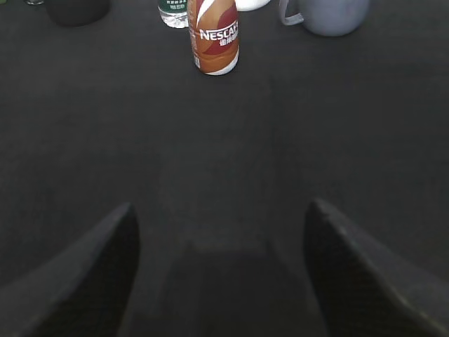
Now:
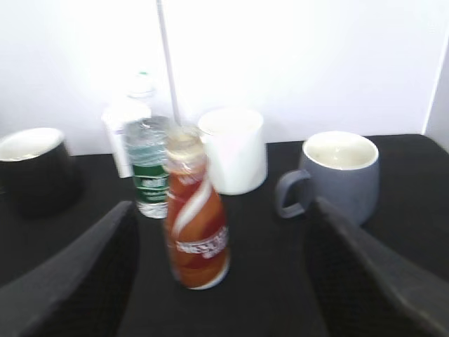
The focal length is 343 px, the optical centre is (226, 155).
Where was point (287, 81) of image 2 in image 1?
out of view
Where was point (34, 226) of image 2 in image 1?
[75, 31]
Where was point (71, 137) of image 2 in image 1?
out of view
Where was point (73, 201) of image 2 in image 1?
[103, 13]
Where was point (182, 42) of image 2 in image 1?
out of view
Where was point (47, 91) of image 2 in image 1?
out of view
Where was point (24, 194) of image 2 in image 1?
[62, 2]
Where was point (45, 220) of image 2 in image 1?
[83, 27]
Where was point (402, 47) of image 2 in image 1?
out of view
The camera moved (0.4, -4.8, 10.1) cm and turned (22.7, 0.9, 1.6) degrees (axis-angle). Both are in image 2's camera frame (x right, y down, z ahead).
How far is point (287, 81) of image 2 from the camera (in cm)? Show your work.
Same point in image 1: out of view, so can't triangulate
Estimated depth ≈ 54.6 cm
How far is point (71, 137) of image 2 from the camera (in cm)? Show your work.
Same point in image 1: out of view, so can't triangulate
Estimated depth ≈ 59.6 cm
